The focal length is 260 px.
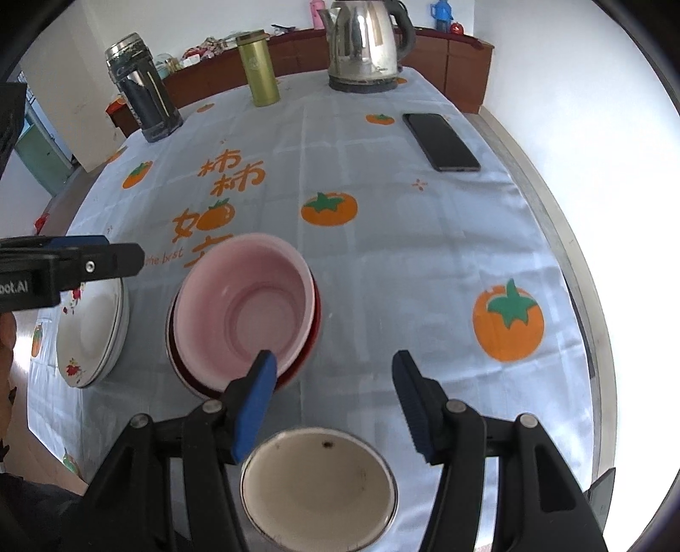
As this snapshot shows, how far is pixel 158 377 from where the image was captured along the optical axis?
0.721ft

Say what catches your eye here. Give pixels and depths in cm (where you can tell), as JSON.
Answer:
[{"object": "steel kettle", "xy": [365, 43]}, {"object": "pink bowl", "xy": [246, 306], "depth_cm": 22.6}, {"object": "dark flask", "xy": [142, 98]}, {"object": "cream bowl", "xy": [319, 482], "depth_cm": 16.9}, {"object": "dark red bowl", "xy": [305, 353], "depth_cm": 15.6}, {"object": "green bottle", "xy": [257, 70]}]

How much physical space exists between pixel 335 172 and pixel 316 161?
1.56 inches

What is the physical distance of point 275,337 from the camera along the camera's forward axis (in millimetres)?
212

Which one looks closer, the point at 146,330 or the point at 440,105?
the point at 146,330

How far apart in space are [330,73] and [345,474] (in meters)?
0.690

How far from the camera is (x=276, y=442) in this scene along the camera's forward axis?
15.1 centimetres

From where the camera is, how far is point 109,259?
93mm

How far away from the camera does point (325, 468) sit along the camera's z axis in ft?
0.571

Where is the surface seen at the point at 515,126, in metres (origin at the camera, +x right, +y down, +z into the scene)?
(1.412, -1.265, 1.327)

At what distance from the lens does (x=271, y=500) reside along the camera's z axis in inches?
5.87

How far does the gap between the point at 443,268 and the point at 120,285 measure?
35.6 centimetres

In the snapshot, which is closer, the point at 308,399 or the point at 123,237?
the point at 308,399

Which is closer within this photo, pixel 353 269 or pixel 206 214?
pixel 353 269

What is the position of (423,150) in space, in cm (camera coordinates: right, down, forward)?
(13.1, -20.2, 32.0)

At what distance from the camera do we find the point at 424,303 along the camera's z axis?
22.5 cm

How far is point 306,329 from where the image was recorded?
0.509 ft

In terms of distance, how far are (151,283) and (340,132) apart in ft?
1.151
